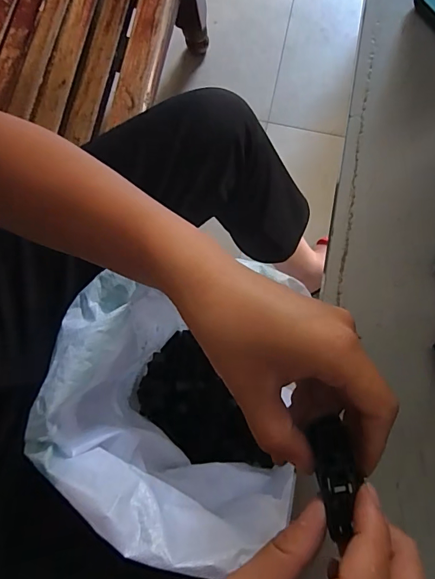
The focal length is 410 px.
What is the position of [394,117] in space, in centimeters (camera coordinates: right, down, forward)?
(13.6, -13.3, 28.1)

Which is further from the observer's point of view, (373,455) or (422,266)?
(422,266)

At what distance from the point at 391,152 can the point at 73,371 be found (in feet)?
1.058

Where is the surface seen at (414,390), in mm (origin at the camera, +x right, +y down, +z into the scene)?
(132, 65, 256)

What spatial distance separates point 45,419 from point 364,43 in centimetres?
39.9

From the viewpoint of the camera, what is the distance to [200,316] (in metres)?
0.199

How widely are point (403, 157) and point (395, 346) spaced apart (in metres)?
0.139

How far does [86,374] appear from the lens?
40.0cm

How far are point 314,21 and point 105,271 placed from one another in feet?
2.920

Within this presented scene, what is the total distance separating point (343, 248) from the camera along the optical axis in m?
0.273

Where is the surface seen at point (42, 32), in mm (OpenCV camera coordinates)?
(-256, -399, 652)

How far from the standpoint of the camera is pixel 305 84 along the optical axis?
0.872m

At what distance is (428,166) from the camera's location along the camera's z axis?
27.1 cm

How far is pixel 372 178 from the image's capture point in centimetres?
27.8

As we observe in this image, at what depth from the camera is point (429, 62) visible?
0.282m

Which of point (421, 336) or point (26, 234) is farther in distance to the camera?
point (26, 234)

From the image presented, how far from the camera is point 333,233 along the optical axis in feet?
0.912

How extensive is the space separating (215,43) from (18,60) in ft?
1.533

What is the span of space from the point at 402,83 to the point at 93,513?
42.6cm

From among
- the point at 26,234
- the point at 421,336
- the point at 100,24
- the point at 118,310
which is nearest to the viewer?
the point at 421,336

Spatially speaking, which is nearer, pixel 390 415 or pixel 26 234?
pixel 390 415

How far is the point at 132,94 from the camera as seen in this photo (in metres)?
0.598

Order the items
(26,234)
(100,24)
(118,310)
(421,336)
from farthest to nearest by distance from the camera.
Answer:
1. (100,24)
2. (118,310)
3. (26,234)
4. (421,336)
